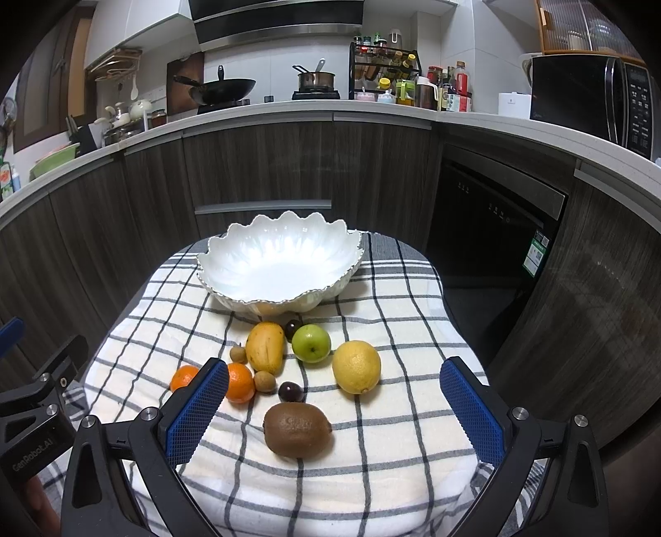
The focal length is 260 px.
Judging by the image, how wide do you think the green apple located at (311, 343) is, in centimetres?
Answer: 4.7
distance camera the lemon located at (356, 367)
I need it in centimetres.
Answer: 25.1
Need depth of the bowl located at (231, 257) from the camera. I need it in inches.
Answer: 18.2
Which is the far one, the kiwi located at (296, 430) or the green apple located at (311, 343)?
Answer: green apple
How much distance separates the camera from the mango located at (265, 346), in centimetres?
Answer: 29.2
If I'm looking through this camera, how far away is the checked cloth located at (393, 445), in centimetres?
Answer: 21.9
